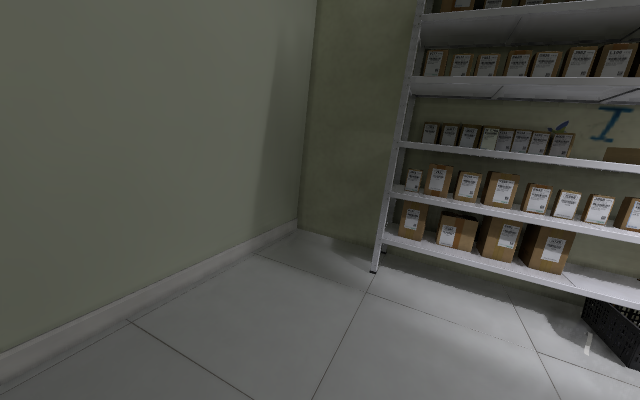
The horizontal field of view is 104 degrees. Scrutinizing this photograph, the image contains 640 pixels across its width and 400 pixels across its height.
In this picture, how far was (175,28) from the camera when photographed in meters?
1.023

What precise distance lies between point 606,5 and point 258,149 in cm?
178.0

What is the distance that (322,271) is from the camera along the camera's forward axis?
1.628 meters

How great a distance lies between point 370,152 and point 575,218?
4.112 ft

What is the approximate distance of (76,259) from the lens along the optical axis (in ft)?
2.870

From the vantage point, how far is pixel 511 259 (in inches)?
56.29

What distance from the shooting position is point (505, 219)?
55.37 inches

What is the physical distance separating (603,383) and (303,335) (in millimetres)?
1235

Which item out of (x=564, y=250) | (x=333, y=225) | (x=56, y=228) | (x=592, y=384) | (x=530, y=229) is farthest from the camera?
(x=333, y=225)

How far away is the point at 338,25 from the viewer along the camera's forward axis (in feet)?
6.213

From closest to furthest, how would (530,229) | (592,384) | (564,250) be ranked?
(592,384)
(564,250)
(530,229)

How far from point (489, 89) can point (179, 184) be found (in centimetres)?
171.9

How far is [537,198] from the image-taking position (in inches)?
52.83

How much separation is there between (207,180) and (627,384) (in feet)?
6.777

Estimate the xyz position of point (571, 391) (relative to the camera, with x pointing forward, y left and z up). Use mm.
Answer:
(960, -967, -737)

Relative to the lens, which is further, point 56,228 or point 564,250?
point 564,250

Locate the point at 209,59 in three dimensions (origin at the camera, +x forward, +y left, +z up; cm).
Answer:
(119.1, 52.7, 67.1)

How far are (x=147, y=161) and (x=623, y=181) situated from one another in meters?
2.433

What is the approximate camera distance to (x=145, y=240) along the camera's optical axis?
108.3 centimetres

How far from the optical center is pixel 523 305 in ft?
4.933

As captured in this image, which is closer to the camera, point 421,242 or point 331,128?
point 421,242

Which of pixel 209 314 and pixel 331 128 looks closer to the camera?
pixel 209 314

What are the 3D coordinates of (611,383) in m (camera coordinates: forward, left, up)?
(1.018, -1.189, -0.748)
